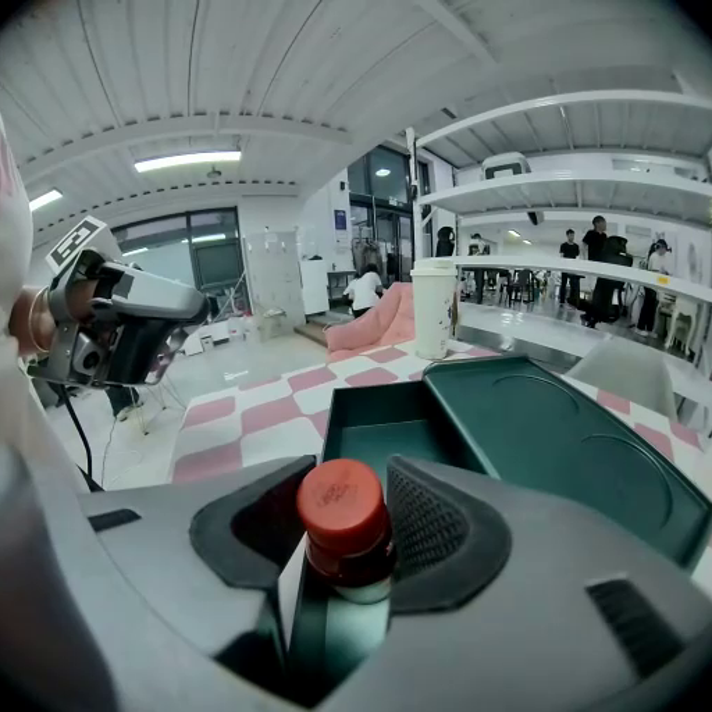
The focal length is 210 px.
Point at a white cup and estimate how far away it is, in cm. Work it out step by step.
Location: (434, 309)
Opposite edges: (415, 308), (451, 308)
Size in pixels = 451 - 415 = 36 px
Actual size ≈ 6.9 cm
Distance = focal length · actual size / size in pixels = 210 · 6.9 / 36 = 40.2 cm
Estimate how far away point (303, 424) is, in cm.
26.1
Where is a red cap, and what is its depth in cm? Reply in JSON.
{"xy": [342, 497], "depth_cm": 8.1}
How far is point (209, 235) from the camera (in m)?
3.060
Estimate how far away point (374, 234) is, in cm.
476.1
